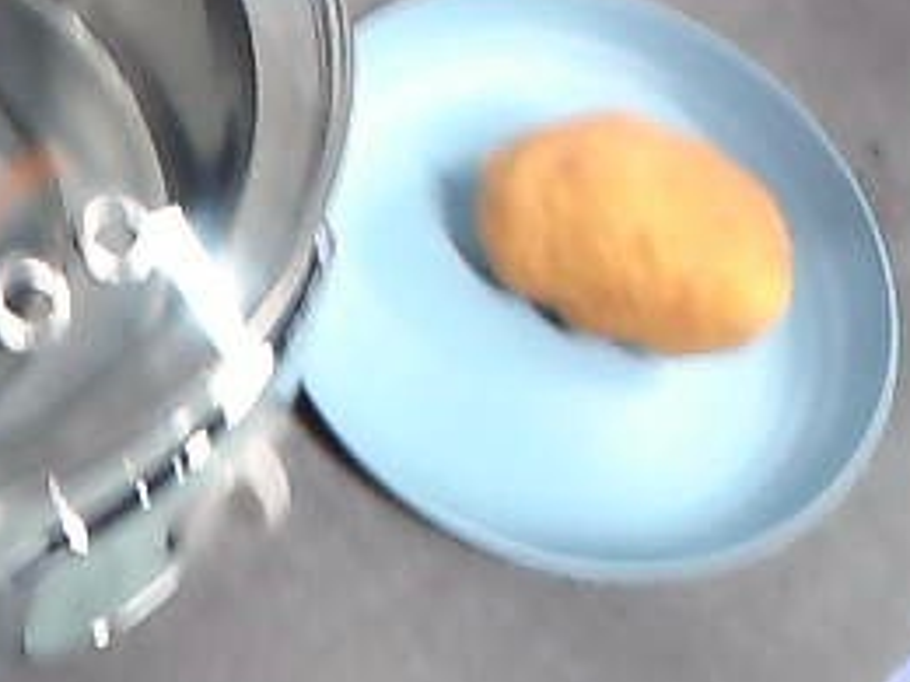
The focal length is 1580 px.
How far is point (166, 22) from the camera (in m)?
0.39
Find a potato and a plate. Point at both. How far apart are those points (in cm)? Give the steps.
Potato: pixel (621, 222), depth ≈ 44.1 cm
Plate: pixel (579, 456), depth ≈ 46.2 cm
Offset across the image ≈ 6.6 cm
Depth offset = 46.2 − 44.1 = 2.1 cm
Straight-line distance = √(offset across the image² + depth offset²) = √(6.6² + 2.1²) = 6.9 cm
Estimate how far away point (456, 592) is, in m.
0.44
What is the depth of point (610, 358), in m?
0.48
